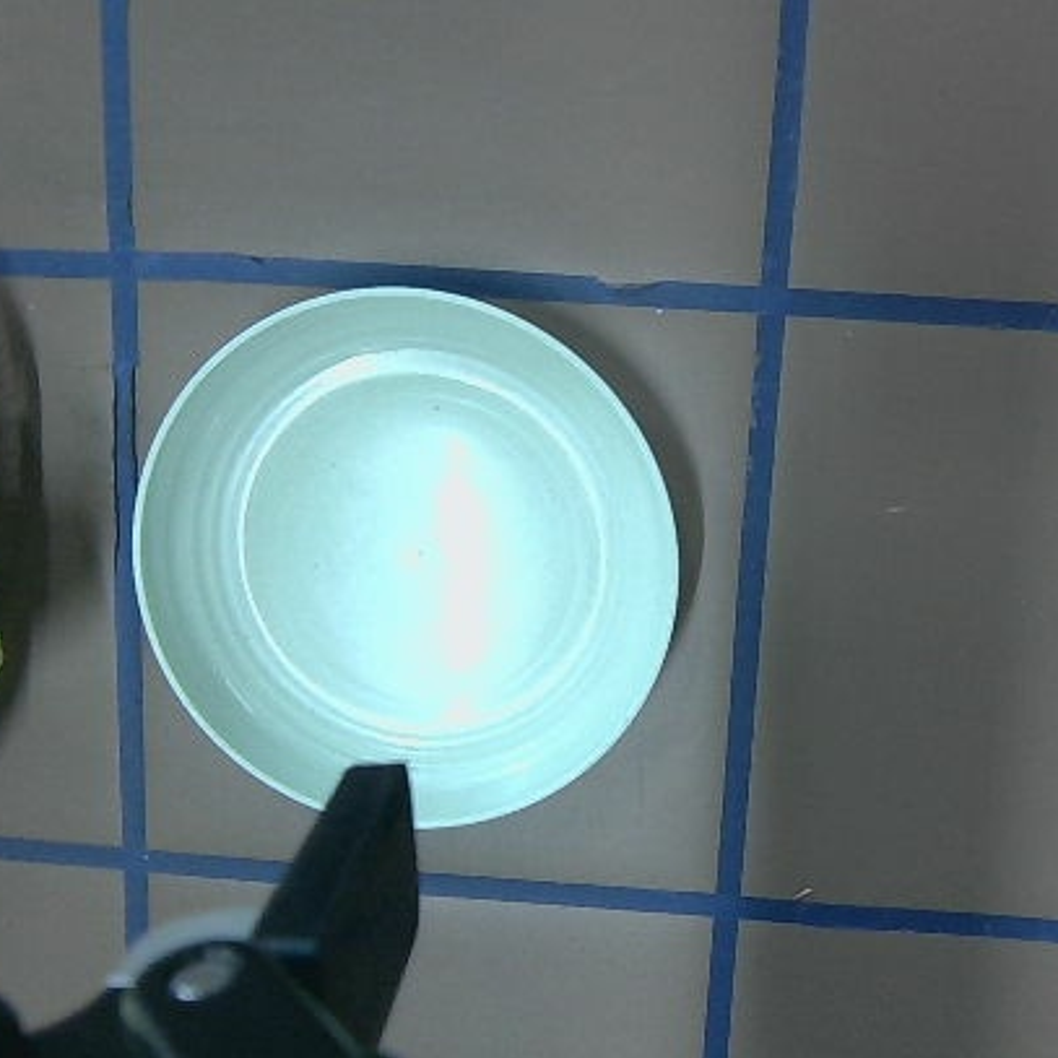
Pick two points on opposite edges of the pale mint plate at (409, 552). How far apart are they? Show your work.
Actual size ≈ 19.4 cm
Opposite edges: (144, 501), (676, 613)
Apparent size = √((676 - 144)² + (613 - 501)²) = 544 px
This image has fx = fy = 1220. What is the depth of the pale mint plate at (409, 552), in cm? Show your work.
Depth = focal length · actual size / apparent size = 1220 · 19.4 / 544 = 43.5 cm
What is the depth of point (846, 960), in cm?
48.1
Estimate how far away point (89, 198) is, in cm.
43.9
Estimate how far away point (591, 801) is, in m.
0.47
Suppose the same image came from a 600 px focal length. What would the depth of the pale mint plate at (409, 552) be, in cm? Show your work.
Depth = focal length · actual size / apparent size = 600 · 19.4 / 544 = 21.4 cm
